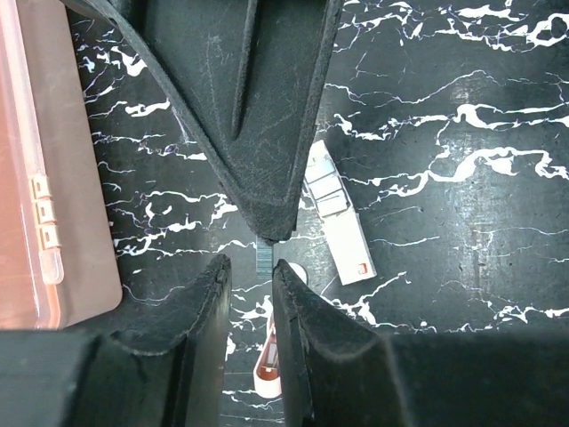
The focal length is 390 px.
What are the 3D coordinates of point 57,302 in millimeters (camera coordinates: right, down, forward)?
(-166, 65, 267)

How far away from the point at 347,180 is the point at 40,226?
0.817 feet

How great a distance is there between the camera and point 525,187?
31.4 cm

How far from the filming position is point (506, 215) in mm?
314

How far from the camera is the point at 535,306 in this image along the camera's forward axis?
0.30m

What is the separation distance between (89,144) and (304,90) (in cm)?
34.5

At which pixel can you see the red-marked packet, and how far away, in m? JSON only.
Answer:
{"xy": [350, 249], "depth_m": 0.317}

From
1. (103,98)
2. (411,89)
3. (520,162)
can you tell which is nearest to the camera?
(520,162)

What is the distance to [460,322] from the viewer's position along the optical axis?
0.31 meters

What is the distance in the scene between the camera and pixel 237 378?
13.61 inches

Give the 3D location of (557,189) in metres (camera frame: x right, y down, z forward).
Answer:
(0.210, -0.018, 0.309)

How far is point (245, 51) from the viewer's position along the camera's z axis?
109 mm

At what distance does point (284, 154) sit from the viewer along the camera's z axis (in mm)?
119

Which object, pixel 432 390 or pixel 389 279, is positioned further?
pixel 389 279

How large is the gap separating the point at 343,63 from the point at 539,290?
0.24 m

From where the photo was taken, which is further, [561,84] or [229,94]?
[561,84]

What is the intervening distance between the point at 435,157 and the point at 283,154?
24.7 cm

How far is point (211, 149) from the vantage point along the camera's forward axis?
11.9 centimetres
